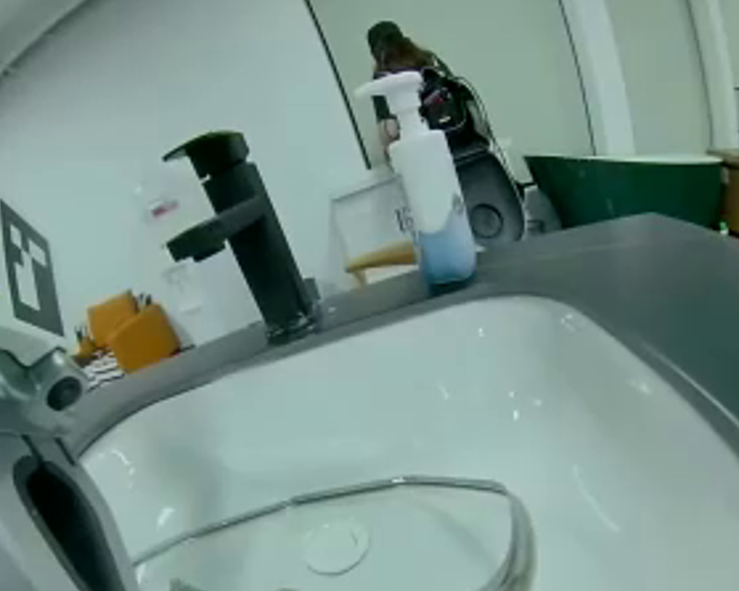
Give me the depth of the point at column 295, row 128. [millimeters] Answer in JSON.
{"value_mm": 2663}
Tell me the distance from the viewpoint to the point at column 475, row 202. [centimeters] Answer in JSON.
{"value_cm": 191.2}
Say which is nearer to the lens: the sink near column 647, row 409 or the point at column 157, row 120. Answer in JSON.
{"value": "sink near column 647, row 409"}
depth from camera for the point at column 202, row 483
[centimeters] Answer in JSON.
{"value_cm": 34.9}
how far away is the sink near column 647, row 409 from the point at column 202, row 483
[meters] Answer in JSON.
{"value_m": 0.381}
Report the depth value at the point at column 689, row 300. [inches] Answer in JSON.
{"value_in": 9.2}
